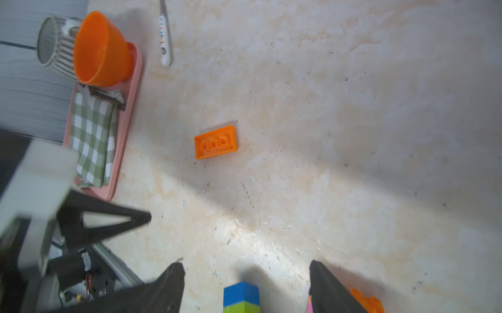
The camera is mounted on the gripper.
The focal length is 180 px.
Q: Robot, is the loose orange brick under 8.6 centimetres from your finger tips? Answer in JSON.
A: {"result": false}
